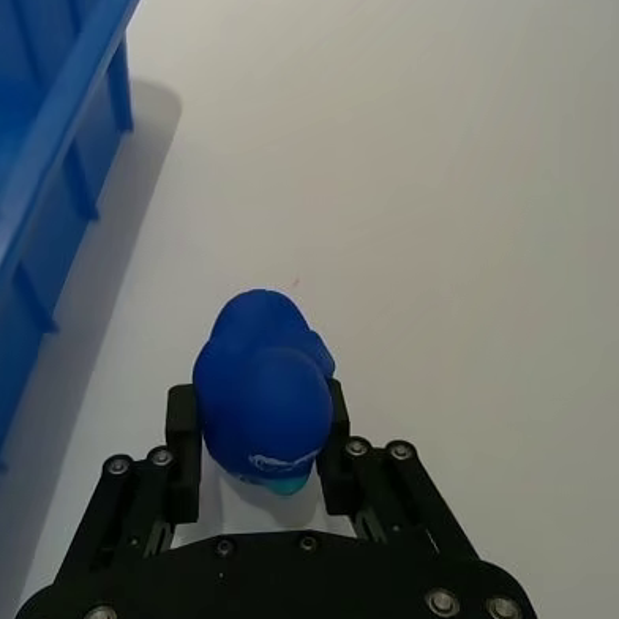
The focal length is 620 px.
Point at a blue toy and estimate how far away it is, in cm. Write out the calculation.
Location: (264, 389)
Opposite edges: (227, 470), (302, 314)
Size in the image = √((302 − 227)² + (470 − 314)²) = 173 px
Physical size ≈ 4.5 cm
Depth = focal length × physical size / size in the image = 620 × 4.5 / 173 = 16.1 cm
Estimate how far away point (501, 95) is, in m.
0.297
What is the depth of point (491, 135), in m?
0.283
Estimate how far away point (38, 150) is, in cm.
17.1
